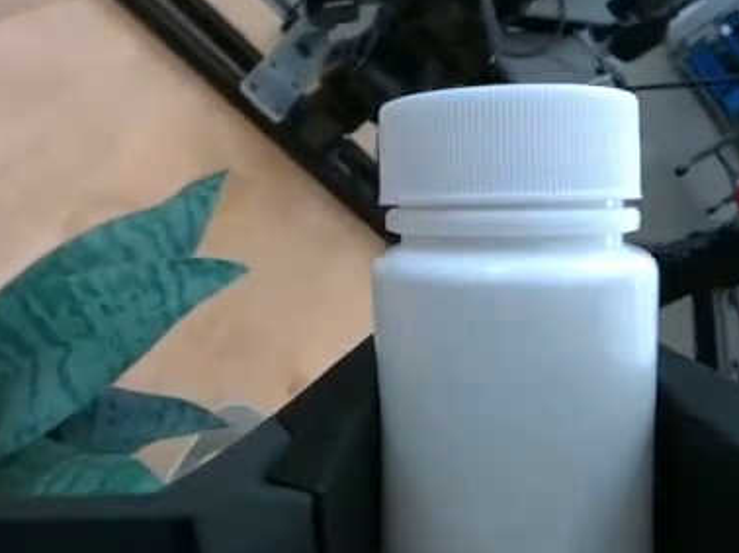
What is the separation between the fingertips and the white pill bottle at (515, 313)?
3.6 centimeters
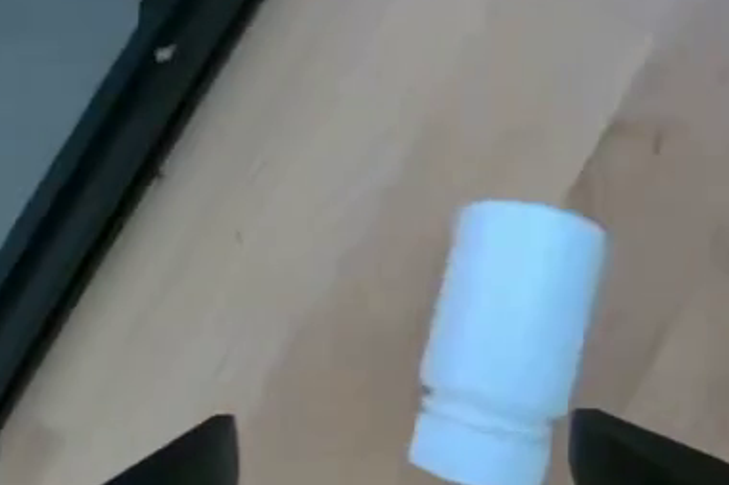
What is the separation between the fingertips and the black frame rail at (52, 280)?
11.8 centimeters
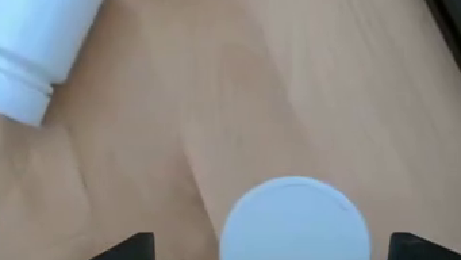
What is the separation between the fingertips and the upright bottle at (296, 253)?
1.1 centimeters
